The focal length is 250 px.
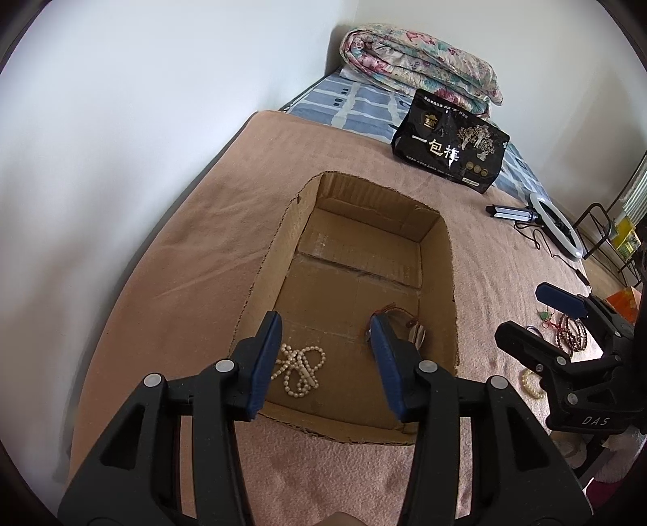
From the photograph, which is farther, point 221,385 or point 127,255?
point 127,255

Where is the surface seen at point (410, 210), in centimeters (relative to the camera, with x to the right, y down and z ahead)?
(10.8, -5.6, 29.6)

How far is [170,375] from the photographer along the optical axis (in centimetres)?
18.0

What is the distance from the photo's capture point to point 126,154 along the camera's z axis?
0.188 m

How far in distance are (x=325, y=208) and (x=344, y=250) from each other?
0.068 meters

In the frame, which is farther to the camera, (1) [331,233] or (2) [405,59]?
(2) [405,59]

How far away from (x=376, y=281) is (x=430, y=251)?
0.263 feet

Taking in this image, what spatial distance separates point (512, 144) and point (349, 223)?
1.271 m

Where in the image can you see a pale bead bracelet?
(530, 382)

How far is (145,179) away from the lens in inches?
9.27

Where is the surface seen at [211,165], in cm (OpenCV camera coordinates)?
(-19.5, -15.5, 38.1)

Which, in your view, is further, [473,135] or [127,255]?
[473,135]

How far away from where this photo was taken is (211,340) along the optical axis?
0.684ft

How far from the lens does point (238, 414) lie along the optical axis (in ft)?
0.203

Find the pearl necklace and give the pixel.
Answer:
(301, 370)

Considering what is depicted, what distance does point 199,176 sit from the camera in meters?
0.356

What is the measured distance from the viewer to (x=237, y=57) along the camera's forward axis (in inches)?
11.78

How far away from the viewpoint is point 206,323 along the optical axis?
0.712ft

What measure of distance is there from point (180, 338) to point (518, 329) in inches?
10.63
